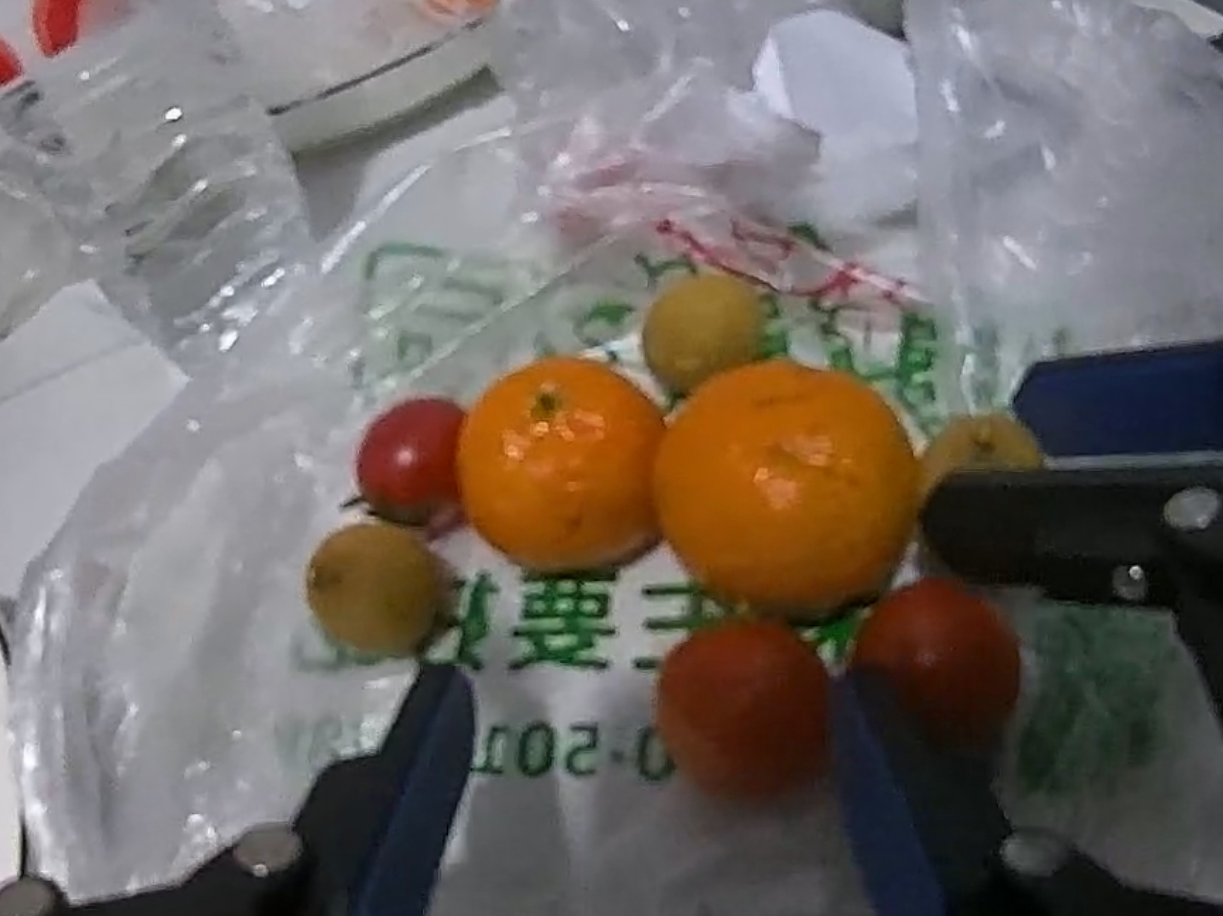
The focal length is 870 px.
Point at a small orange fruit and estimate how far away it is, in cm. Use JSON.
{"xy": [560, 447], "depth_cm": 14.9}
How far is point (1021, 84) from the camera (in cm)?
19.0
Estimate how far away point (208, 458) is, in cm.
16.1
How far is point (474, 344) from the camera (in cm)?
20.2
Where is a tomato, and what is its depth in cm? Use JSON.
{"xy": [936, 639], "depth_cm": 12.1}
